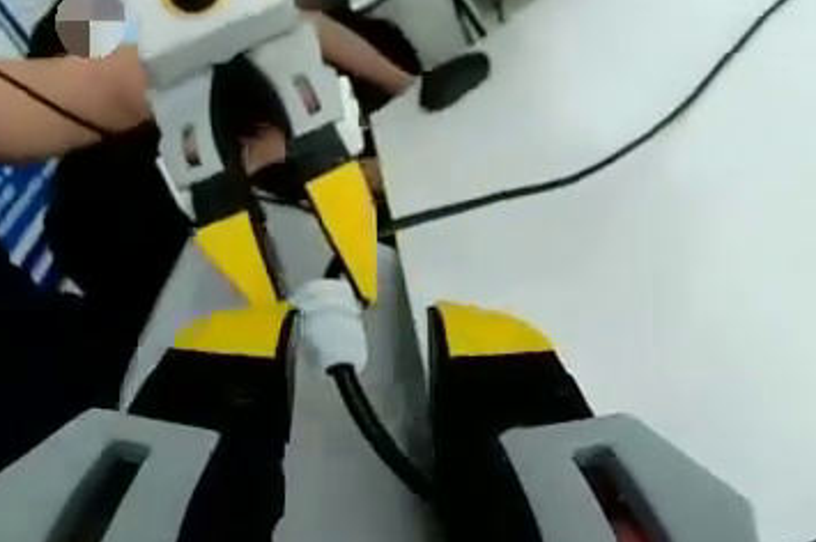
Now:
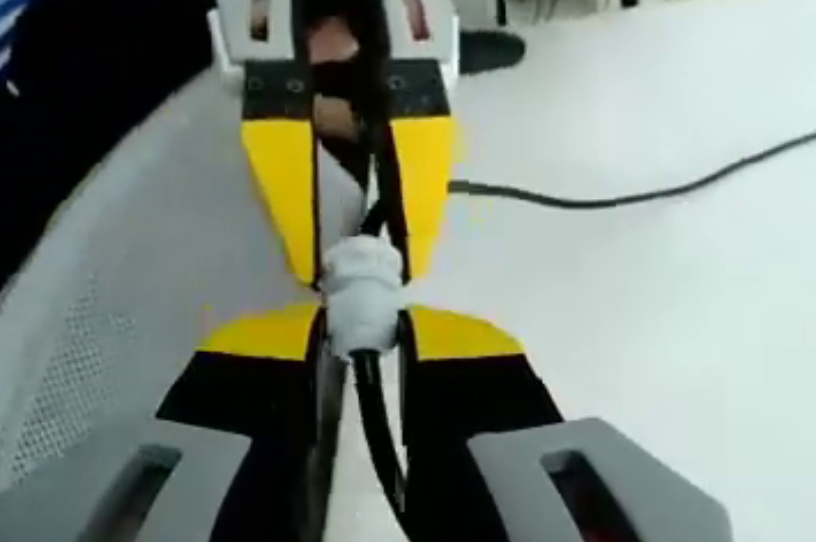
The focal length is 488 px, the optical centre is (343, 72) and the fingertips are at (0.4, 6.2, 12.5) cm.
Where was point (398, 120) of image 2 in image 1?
[311, 182]
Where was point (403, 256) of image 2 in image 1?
[352, 286]
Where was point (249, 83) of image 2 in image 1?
[195, 201]
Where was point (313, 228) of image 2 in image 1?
[273, 288]
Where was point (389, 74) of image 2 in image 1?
[296, 150]
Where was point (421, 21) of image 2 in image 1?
[313, 97]
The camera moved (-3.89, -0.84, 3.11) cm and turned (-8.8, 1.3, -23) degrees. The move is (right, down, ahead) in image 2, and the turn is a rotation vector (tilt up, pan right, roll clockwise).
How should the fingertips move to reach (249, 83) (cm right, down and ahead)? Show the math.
In image 1: (195, 201)
Lens distortion: too large to triangulate
Estimated depth ≈ 15.4 cm
Right of the camera = (x − centre x) × depth ÷ focal length = (249 − 343) × 15.4 ÷ 488 = -3.0 cm
Down from the camera = (y − centre y) × depth ÷ focal length = (83 − 72) × 15.4 ÷ 488 = 0.3 cm
From the fingertips = (right, down, depth) − fingertips = (-3.0, 0.3, 15.4) − (0.4, 6.2, 12.5) = (-3.4, -5.9, 2.9) cm
Between the fingers? no
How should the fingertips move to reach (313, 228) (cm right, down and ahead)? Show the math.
In image 1: (273, 288)
Lens distortion: too large to triangulate
Estimated depth ≈ 14.5 cm
Right of the camera ≈ -0.9 cm
Down from the camera ≈ 4.8 cm
From the fingertips = (right, down, depth) − fingertips = (-0.9, 4.8, 14.5) − (0.4, 6.2, 12.5) = (-1.3, -1.4, 2.0) cm
Between the fingers? no
